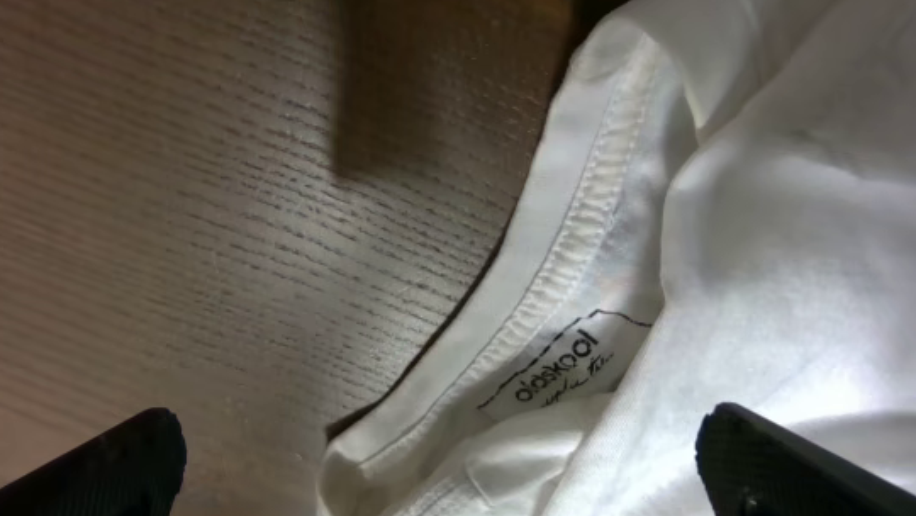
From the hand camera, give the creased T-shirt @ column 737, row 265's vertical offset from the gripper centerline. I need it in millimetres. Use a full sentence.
The TCP, moving up or down in the tool frame to center on the creased T-shirt, needs to go 18 millimetres up.
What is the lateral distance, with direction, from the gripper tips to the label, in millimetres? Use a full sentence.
I need to move sideways to line up with the label, and the move is 36 millimetres to the right.
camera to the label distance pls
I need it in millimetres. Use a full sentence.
The label lies at roughly 156 millimetres from the camera.
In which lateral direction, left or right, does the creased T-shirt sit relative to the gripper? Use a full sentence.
Relative to the gripper, the creased T-shirt is on the right.
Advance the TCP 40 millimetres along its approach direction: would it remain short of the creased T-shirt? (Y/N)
N
